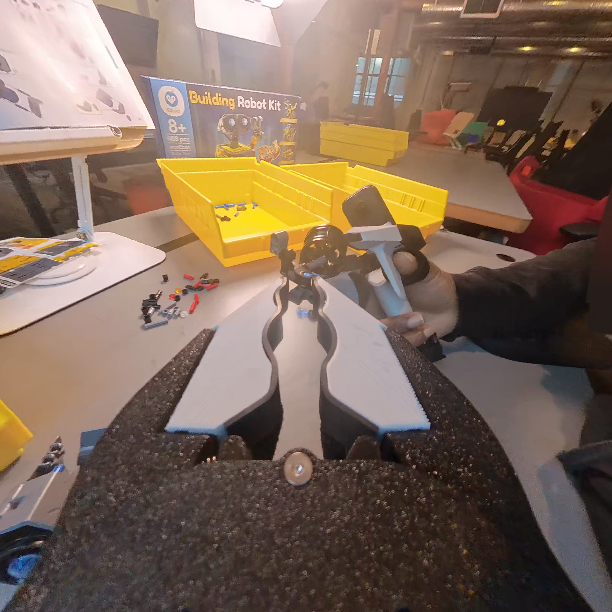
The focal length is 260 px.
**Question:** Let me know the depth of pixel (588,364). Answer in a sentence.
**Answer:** From where the picture was taken, pixel (588,364) is about 297 millimeters away.

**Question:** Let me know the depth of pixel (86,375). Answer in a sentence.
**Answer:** From where the picture was taken, pixel (86,375) is about 236 millimeters away.

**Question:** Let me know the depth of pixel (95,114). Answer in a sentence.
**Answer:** From where the picture was taken, pixel (95,114) is about 305 millimeters away.

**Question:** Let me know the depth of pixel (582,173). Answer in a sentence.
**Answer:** From where the picture was taken, pixel (582,173) is about 1002 millimeters away.

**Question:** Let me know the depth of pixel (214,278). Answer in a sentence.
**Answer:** From where the picture was taken, pixel (214,278) is about 376 millimeters away.

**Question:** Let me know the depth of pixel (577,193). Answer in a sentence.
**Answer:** From where the picture was taken, pixel (577,193) is about 986 millimeters away.

